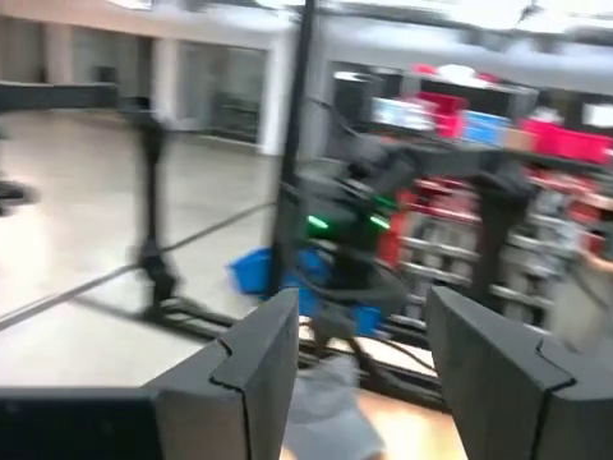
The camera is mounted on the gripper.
Operator: Okay, how far behind the point at (598,199) does the point at (522,104) sit?
[A] 3.0 feet [B] 10.5 feet [C] 6.9 feet [D] 4.5 feet
Robot: [C] 6.9 feet
Operator: Which is nearest the camera out of the point at (433,217) and the point at (279,32)?
[A] the point at (433,217) [B] the point at (279,32)
Robot: [A] the point at (433,217)
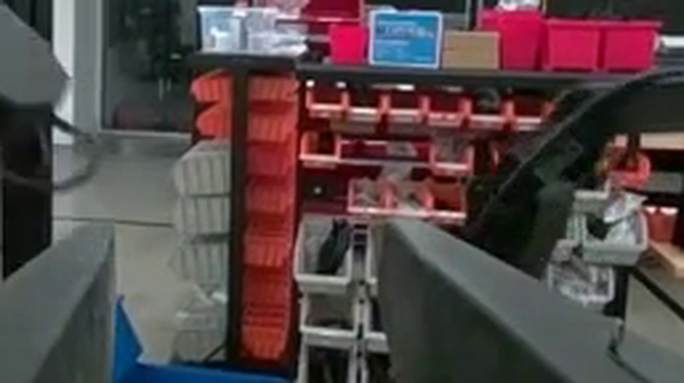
Operator: Which is nearest the camera out of the point at (280,163) and the point at (491,160)?
[A] the point at (280,163) [B] the point at (491,160)
Robot: [B] the point at (491,160)
